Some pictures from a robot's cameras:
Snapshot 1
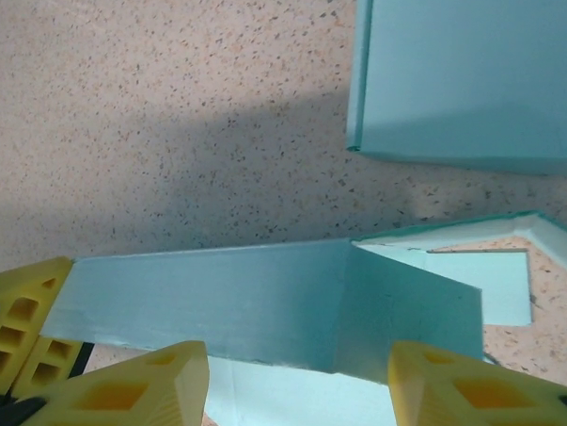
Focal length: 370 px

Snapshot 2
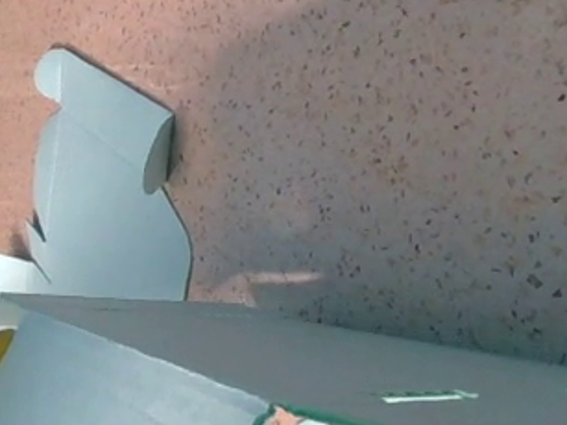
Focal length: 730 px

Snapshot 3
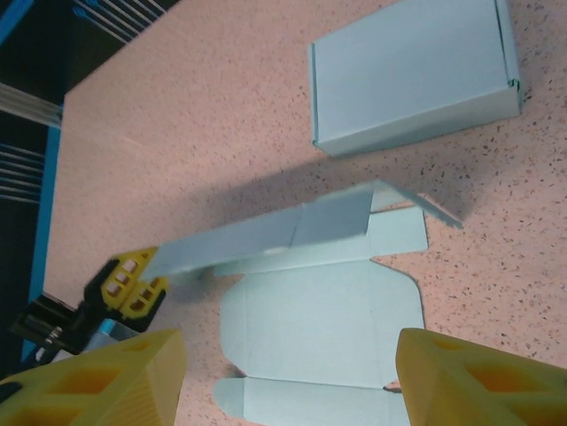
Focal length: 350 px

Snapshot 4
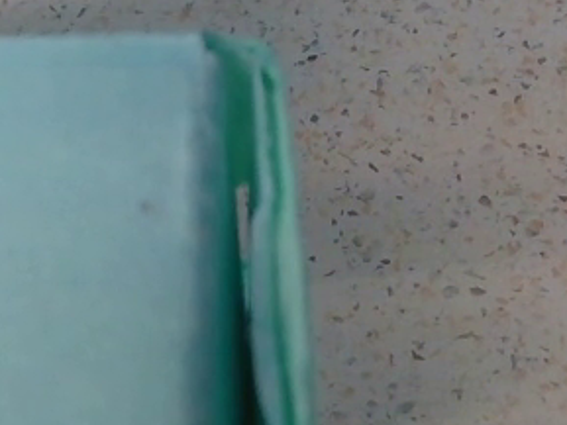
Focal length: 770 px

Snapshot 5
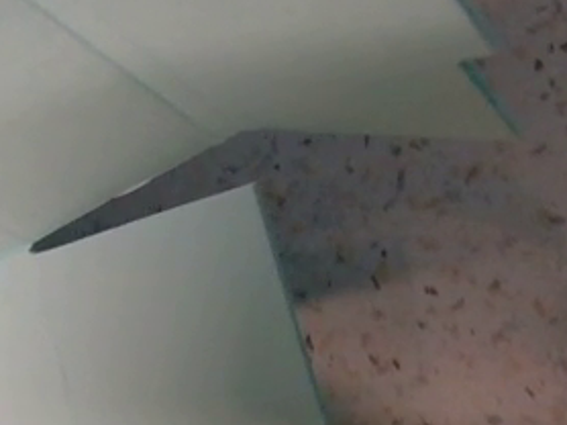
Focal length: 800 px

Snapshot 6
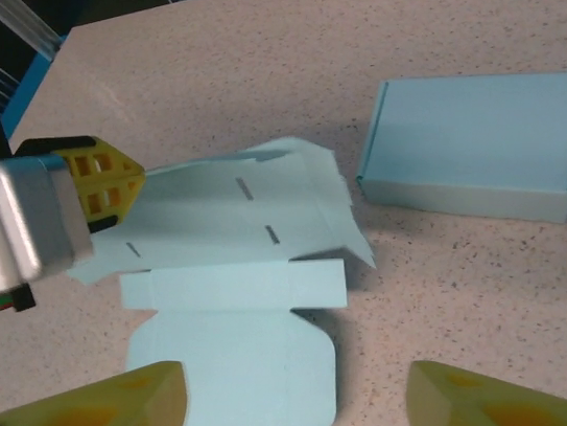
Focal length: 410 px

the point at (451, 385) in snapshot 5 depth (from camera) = 0.142 meters
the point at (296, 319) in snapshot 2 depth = 0.305 meters
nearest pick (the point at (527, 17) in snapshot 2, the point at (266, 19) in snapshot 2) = the point at (527, 17) in snapshot 2
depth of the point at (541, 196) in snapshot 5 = 0.141 meters
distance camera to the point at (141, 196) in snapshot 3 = 0.515 meters
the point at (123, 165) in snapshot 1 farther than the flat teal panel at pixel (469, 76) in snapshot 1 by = 0.179 meters
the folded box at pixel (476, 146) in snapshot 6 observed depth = 0.301 meters
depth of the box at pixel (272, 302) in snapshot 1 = 0.106 meters
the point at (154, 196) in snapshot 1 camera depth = 0.302 meters
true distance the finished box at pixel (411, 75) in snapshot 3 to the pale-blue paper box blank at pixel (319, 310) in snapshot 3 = 0.208 meters
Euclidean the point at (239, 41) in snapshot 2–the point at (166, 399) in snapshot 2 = 0.218 meters
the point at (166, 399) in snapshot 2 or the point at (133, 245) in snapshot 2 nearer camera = the point at (166, 399) in snapshot 2
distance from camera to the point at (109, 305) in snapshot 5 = 0.131 meters
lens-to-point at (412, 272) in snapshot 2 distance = 0.252 meters
